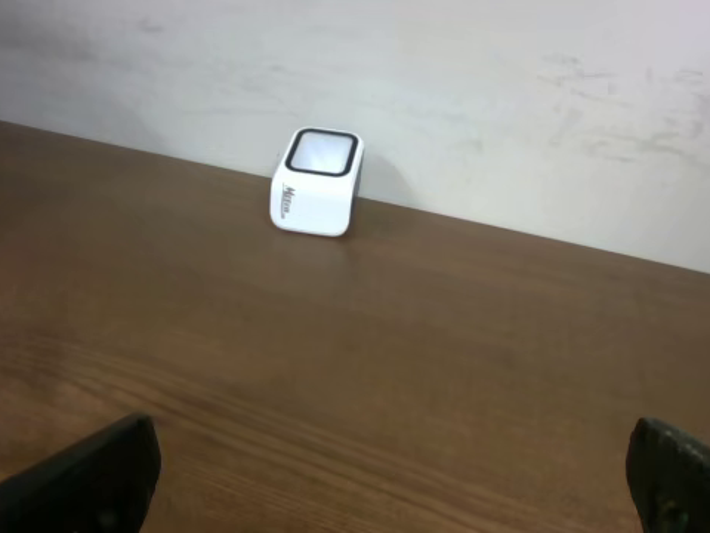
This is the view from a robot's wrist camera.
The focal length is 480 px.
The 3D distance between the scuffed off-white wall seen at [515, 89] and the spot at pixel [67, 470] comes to 0.558 metres.
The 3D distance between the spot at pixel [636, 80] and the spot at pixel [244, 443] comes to 0.510 metres.
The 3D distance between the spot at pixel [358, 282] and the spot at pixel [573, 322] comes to 0.208 metres.
